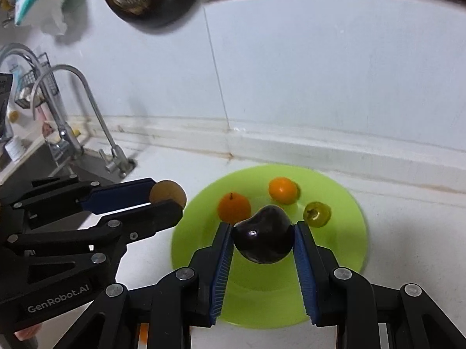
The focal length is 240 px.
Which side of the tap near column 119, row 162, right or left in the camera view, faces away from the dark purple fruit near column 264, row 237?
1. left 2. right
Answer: 1
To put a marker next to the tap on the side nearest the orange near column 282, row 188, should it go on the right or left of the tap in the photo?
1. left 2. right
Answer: 2
